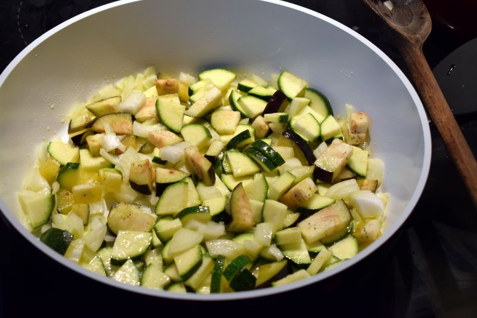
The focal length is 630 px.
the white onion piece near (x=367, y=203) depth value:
43 centimeters
